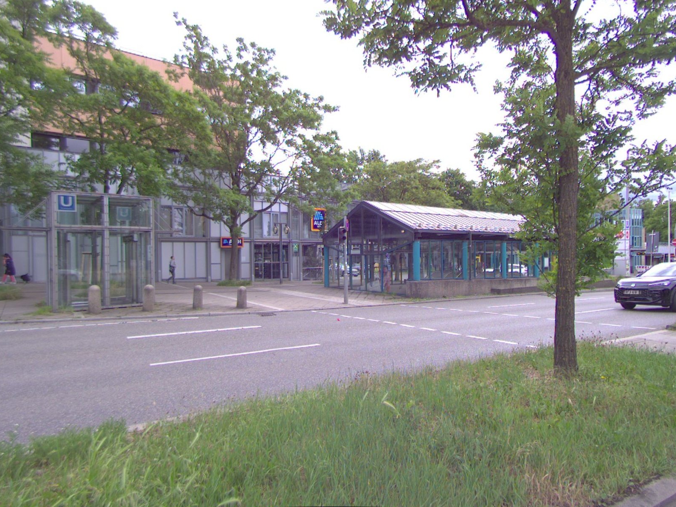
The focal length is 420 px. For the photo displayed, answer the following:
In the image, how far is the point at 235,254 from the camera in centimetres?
3126

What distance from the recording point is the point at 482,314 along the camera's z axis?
1175cm

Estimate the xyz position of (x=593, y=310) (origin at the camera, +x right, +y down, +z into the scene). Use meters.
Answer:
(7.61, 1.65, 12.41)

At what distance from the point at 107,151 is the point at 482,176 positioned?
14802 mm

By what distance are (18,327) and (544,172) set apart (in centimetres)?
1146

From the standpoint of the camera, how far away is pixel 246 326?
9838mm

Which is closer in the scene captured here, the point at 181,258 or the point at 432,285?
the point at 432,285

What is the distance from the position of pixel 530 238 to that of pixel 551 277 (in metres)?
0.53

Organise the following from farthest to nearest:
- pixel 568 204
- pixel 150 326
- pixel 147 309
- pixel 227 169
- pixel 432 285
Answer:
1. pixel 227 169
2. pixel 432 285
3. pixel 147 309
4. pixel 150 326
5. pixel 568 204

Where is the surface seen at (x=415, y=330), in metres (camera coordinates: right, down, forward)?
(1.70, 1.61, 9.09)

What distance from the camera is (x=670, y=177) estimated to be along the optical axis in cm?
400

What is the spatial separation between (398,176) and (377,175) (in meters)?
2.04

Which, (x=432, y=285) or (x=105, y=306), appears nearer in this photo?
(x=105, y=306)

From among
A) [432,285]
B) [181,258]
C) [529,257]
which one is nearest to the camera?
[529,257]

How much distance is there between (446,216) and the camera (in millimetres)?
22439

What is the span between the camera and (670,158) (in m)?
4.07

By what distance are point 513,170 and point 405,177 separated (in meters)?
25.6

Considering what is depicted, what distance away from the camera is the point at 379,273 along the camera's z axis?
67.7ft

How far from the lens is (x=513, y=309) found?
13250 millimetres

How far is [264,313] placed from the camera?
42.7 ft

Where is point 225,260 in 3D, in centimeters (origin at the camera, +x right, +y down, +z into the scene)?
(-838, 51, 3109)

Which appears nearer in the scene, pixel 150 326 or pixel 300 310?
pixel 150 326

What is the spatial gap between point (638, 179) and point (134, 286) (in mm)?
14326
